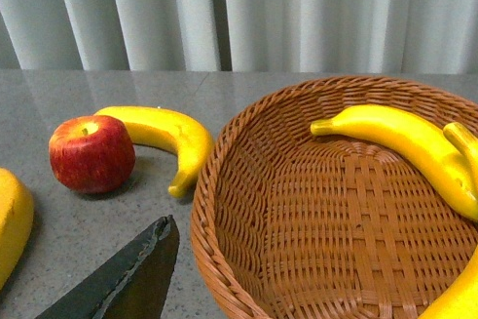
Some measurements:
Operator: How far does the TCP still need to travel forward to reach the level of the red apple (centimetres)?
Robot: 20.6 centimetres
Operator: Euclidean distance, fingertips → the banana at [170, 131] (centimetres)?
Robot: 32.2 centimetres
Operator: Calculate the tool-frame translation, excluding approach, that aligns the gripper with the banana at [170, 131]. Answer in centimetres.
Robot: 13.2 centimetres left / 12.2 centimetres down
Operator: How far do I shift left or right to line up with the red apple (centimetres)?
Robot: 18.1 centimetres left
